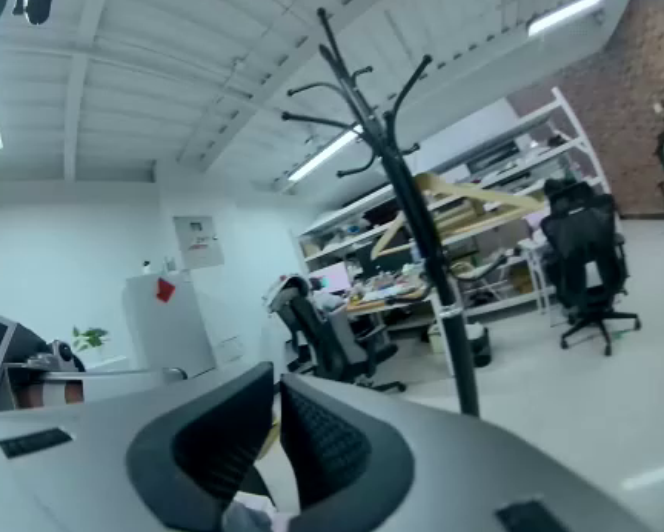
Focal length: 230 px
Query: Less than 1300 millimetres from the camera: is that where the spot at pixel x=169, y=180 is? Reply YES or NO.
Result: NO
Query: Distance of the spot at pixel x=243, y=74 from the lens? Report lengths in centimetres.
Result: 148.8 centimetres
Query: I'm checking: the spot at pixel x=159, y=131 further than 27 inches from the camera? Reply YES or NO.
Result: YES
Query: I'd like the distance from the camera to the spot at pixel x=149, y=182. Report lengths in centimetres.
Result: 196.4 centimetres
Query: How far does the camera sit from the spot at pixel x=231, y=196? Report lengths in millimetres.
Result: 2542 millimetres
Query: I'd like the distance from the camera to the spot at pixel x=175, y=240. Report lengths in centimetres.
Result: 185.9 centimetres
